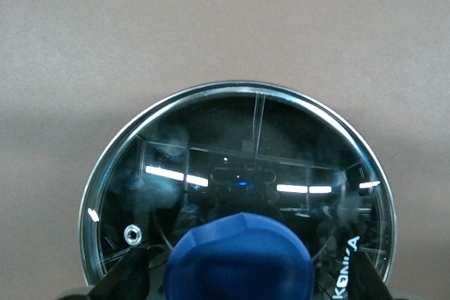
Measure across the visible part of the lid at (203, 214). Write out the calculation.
Physical size ≈ 16.6 cm
Edge pixels: (80, 214), (394, 214)
Size in pixels = 394 − 80 = 314 px
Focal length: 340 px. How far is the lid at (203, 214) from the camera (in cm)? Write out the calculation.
Depth = focal length × physical size ÷ size in pixels = 340 × 16.6 ÷ 314 = 18.0 cm
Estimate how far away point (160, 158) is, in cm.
18.1
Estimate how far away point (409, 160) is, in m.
0.270
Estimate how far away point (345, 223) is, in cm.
18.2
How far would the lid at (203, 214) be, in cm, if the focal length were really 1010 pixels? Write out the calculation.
Depth = focal length × physical size ÷ size in pixels = 1010 × 16.6 ÷ 314 = 53.4 cm
